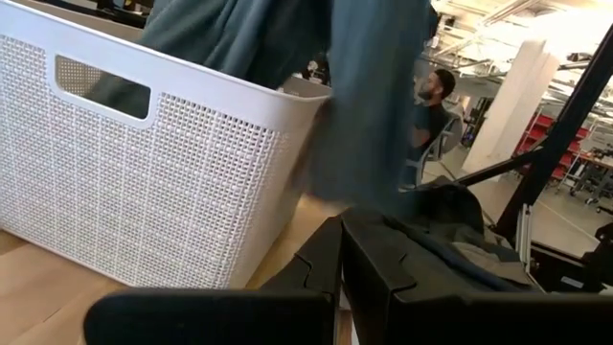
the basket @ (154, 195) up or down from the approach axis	down
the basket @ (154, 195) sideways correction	left by 5.2 in
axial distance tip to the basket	4.9 in
